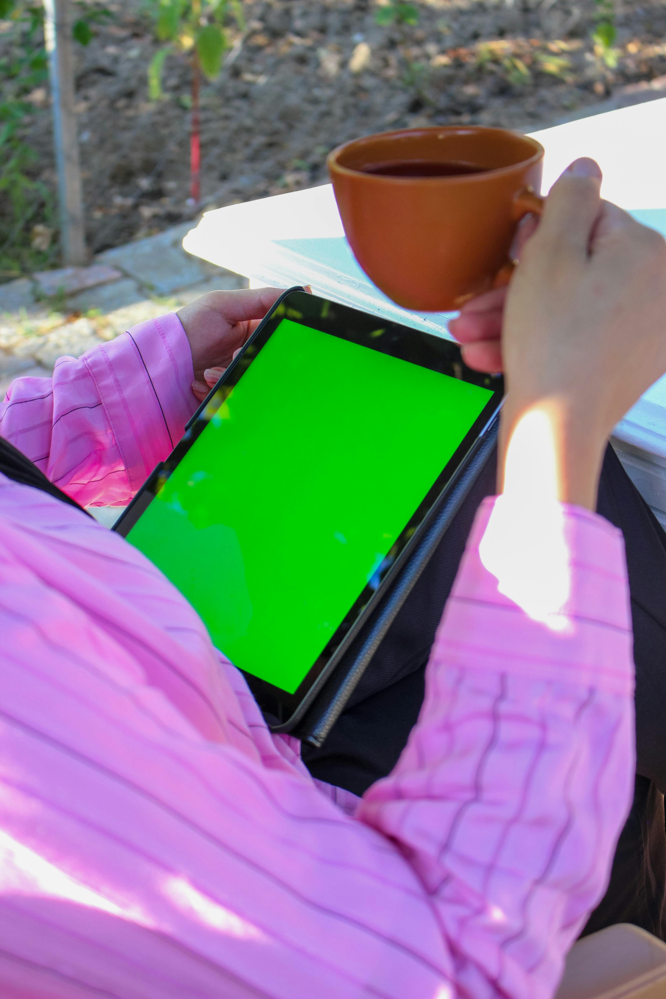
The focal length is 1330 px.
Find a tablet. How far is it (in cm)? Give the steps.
Position in the image: (309, 488)
Endpoints: (222, 649), (395, 326)
Size in the image = √((395 − 222)² + (649 − 326)²) = 366 px
True size ≈ 21.1 cm
Depth = focal length × true size / size in the image = 1330 × 21.1 / 366 = 76.7 cm
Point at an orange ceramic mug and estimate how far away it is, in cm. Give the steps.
Position in the image: (435, 209)
Endpoints: (347, 235), (539, 177)
Size in the image = √((539 − 347)² + (235 − 177)²) = 201 px
True size ≈ 9.5 cm
Depth = focal length × true size / size in the image = 1330 × 9.5 / 201 = 62.9 cm
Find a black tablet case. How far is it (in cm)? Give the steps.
Position in the image: (391, 598)
Endpoints: (308, 742), (496, 416)
Size in the image = √((496 − 308)² + (742 − 416)²) = 376 px
True size ≈ 20.5 cm
Depth = focal length × true size / size in the image = 1330 × 20.5 / 376 = 72.5 cm
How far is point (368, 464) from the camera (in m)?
0.76
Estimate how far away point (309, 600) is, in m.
0.73
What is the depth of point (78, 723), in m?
0.55
